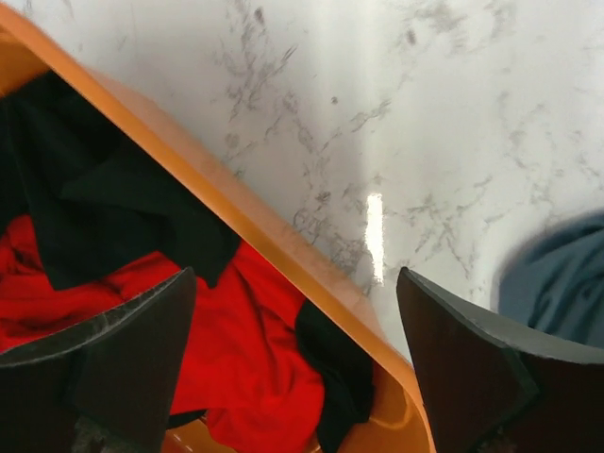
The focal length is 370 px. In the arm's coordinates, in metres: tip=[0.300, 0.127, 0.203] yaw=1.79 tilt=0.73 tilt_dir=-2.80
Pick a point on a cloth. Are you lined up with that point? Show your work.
Cloth: pixel (552, 287)
Spot straight below the gripper: (301, 264)
Error right in the picture: about 0.190 m
Error up in the picture: about -0.048 m
Picture right, in the arm's axes = (cos(yaw), sin(yaw)) = (cos(1.79), sin(1.79)) = (-0.217, 0.976)
Picture up, in the arm's axes = (-sin(yaw), cos(yaw)) = (-0.976, -0.217)
Move = error right * picture right + error up * picture up = 0.190 * (-0.217, 0.976) + (-0.048) * (-0.976, -0.217) = (0.006, 0.196) m
Goal = tip + move = (0.300, 0.127) + (0.006, 0.196) = (0.306, 0.323) m
Length of the move = sqrt(0.006^2 + 0.196^2) = 0.196 m
Lined up (within 0.02 m)? 0.196 >= 0.02, so no
